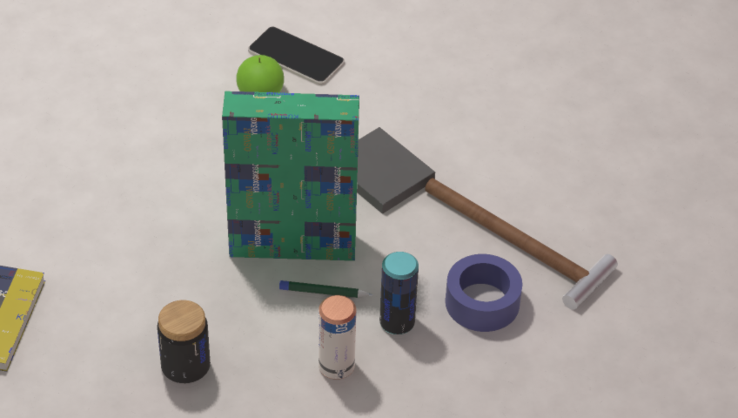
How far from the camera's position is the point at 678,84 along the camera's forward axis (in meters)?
3.004

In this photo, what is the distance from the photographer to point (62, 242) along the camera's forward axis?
2723 millimetres

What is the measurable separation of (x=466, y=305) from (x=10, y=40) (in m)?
0.985

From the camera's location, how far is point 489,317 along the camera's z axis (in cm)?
259.7

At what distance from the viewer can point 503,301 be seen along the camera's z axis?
2.600 metres

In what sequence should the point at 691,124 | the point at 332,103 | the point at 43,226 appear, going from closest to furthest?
1. the point at 332,103
2. the point at 43,226
3. the point at 691,124

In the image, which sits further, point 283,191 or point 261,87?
point 261,87

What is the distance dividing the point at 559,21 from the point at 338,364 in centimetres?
89.2

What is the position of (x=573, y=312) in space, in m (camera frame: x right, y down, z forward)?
(0.308, 0.156, 2.652)

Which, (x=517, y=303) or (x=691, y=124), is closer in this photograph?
(x=517, y=303)

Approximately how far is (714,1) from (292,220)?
976 mm

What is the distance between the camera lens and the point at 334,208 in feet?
8.613

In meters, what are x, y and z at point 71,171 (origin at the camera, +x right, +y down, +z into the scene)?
(-0.479, -0.060, 2.828)

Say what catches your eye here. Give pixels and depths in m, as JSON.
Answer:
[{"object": "phone", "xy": [297, 55], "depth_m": 3.019}, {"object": "box", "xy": [388, 171], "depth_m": 2.815}]

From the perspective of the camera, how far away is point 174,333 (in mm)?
2461

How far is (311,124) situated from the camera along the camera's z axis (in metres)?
2.498

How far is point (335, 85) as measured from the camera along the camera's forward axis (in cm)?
298.1

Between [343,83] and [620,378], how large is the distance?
74.6 cm
